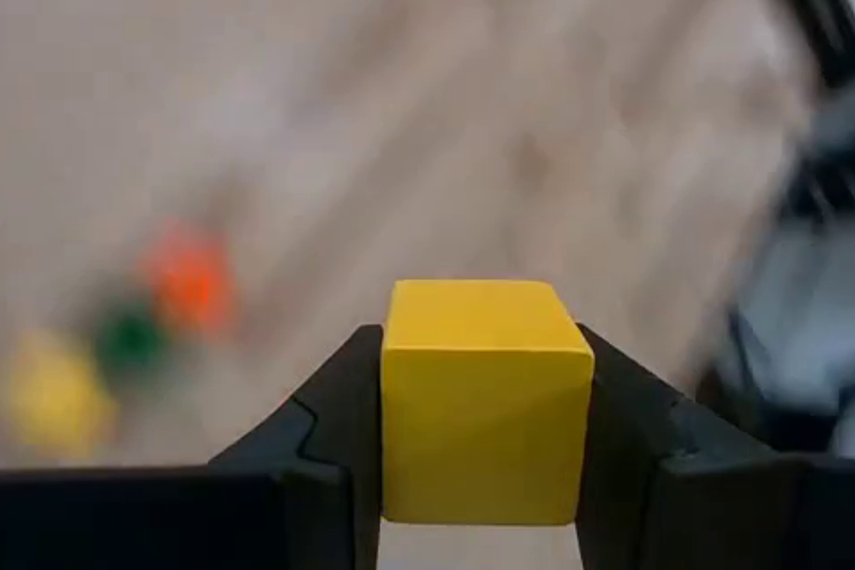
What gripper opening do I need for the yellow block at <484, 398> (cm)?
I'd estimate 2.9 cm.
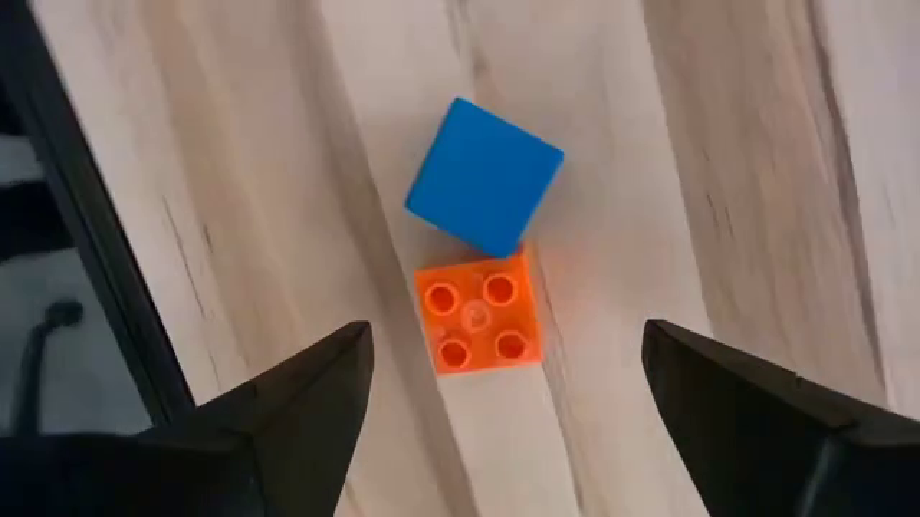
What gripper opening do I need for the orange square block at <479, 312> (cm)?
I'd estimate 3.2 cm.
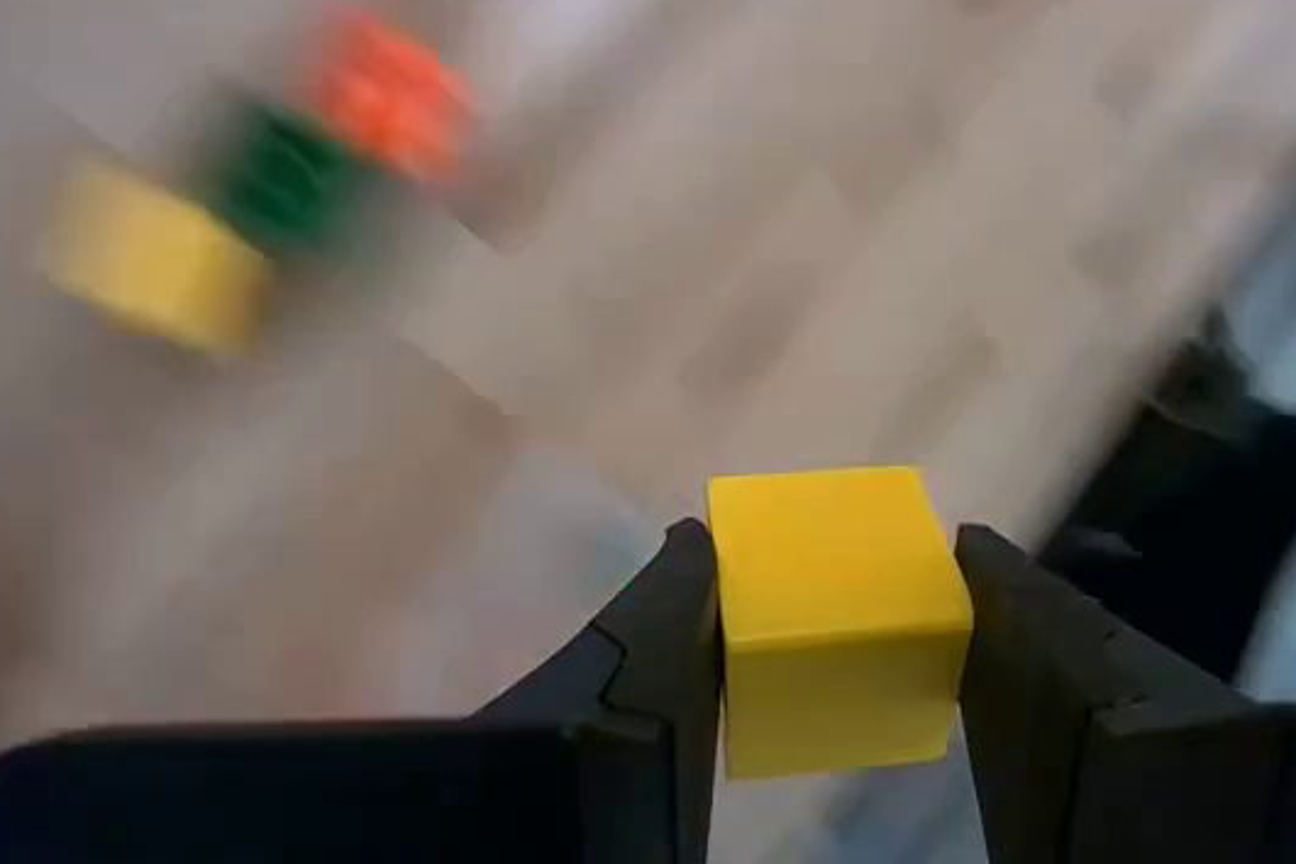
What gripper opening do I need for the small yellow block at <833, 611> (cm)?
I'd estimate 2.8 cm.
